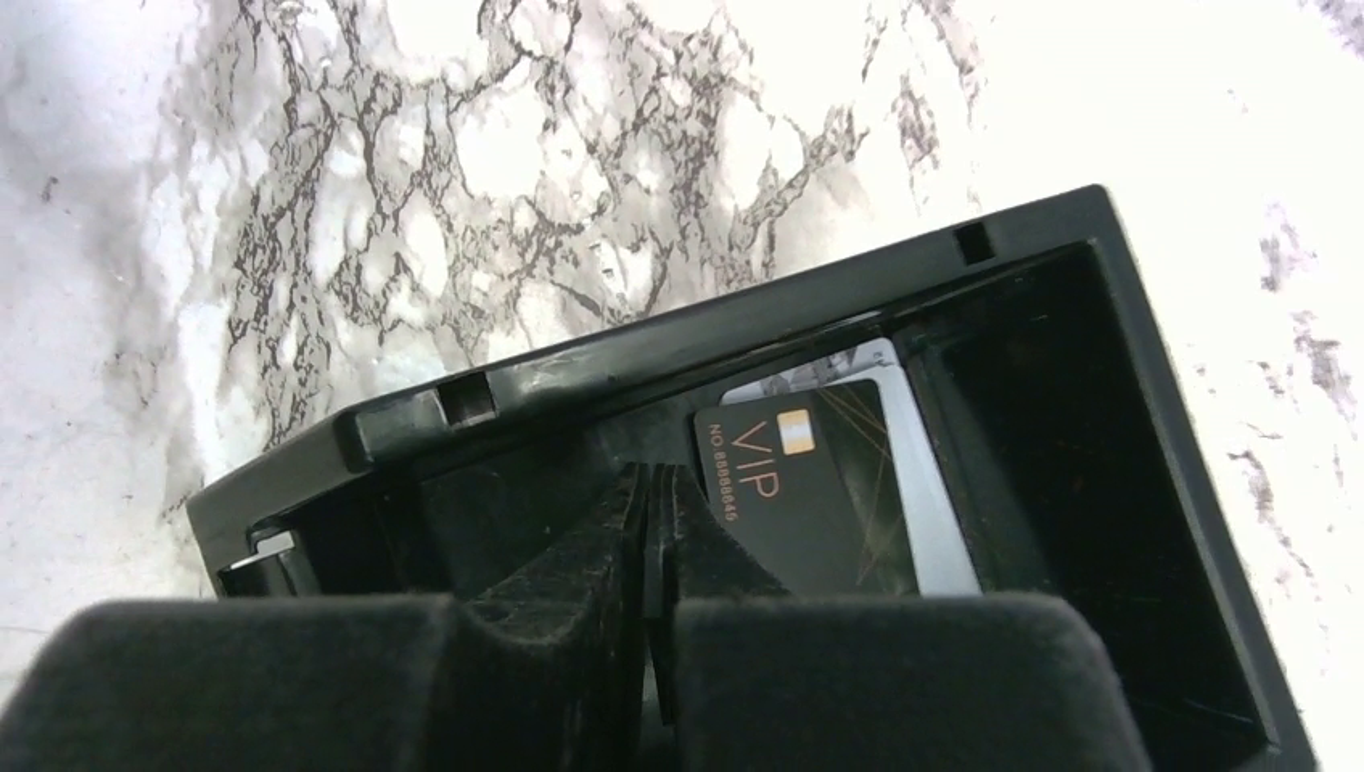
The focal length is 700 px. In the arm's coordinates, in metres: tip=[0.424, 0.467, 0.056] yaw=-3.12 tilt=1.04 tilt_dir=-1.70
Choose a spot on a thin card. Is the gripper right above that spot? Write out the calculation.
Thin card: pixel (803, 486)
Spot straight below the gripper: (626, 479)
Error right in the picture ≈ 0.048 m
Error up in the picture ≈ -0.002 m
Picture right, in the arm's axes = (cos(yaw), sin(yaw)) = (cos(-3.12), sin(-3.12)) = (-1.000, -0.022)
Picture up, in the arm's axes = (-sin(yaw), cos(yaw)) = (0.022, -1.000)
Move = error right * picture right + error up * picture up = 0.048 * (-1.000, -0.022) + (-0.002) * (0.022, -1.000) = (-0.048, 0.001) m
New position = tip + move = (0.424, 0.467) + (-0.048, 0.001) = (0.376, 0.468) m
Distance to move = sqrt((-0.048)^2 + 0.001^2) = 0.048 m
Lined up (within 0.02 m)? 0.048 >= 0.02, so no
